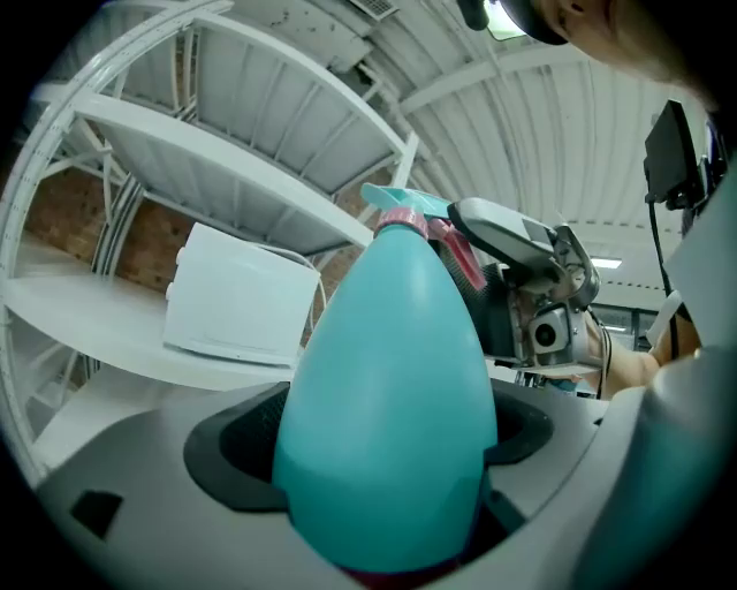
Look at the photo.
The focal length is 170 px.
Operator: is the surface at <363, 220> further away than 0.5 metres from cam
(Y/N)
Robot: Y
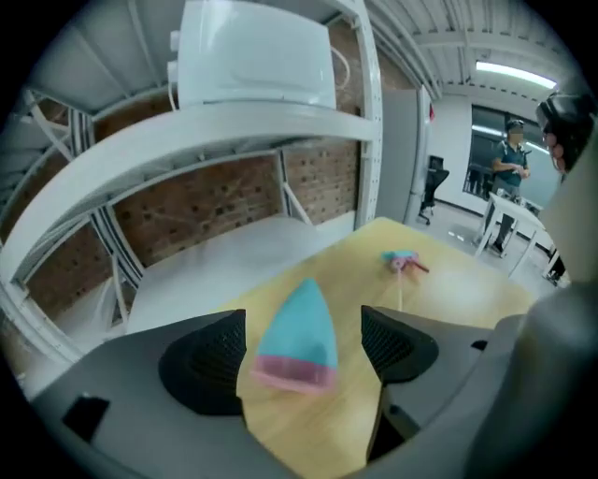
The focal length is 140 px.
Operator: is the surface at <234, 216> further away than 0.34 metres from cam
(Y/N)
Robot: Y
